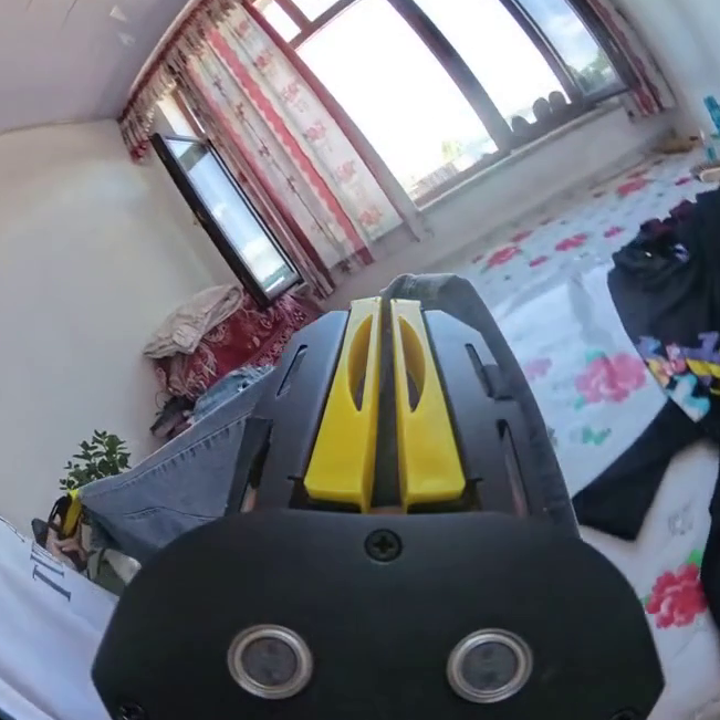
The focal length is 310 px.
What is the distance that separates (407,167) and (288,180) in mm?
757

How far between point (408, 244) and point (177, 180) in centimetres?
149.9

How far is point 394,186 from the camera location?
62.38 inches

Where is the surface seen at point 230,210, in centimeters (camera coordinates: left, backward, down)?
(92.3, -188.1, -100.6)

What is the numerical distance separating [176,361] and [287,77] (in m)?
1.800

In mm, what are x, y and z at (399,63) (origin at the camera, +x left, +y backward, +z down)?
(-230, -1295, -1768)

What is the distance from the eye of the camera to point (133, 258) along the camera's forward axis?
1648 mm

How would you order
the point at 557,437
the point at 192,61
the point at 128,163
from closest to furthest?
the point at 557,437, the point at 192,61, the point at 128,163

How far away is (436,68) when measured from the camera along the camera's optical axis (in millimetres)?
1272

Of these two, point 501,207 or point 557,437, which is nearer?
point 557,437

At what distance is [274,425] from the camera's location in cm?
7.6

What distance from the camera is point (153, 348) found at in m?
1.574

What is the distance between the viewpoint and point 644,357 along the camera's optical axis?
0.456 meters

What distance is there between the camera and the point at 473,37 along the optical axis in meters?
1.117

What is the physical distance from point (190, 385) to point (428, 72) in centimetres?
226.9

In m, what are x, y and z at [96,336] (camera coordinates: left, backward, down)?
(1.498, -1.400, -0.062)

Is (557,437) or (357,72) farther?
(357,72)

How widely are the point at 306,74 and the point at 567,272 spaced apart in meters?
1.785

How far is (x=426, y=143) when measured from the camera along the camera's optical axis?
5.048 ft

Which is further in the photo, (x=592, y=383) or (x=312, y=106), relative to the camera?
(x=312, y=106)

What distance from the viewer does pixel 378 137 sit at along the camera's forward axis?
61.53 inches

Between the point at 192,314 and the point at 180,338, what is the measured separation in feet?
0.533

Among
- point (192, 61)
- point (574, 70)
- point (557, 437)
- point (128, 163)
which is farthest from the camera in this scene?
point (128, 163)
